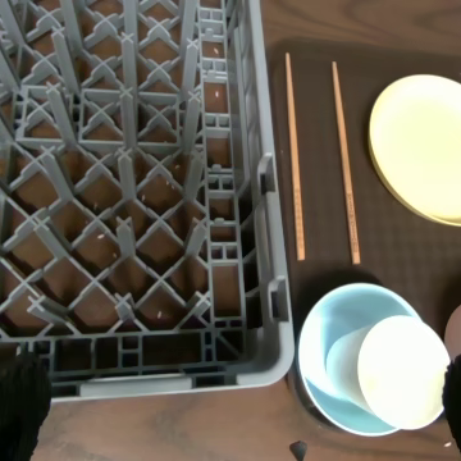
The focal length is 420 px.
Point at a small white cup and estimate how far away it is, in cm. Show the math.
Position in the image: (387, 360)
Edges: (367, 411), (420, 321)
Span in pixels = √((420 − 367)² + (411 − 321)²) = 104 px
Real span ≈ 7.7 cm
Depth = focal length × real span ÷ span in pixels = 420 × 7.7 ÷ 104 = 31.1 cm
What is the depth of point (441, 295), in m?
0.419
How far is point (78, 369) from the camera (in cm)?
32.3
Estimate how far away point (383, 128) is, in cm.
46.0
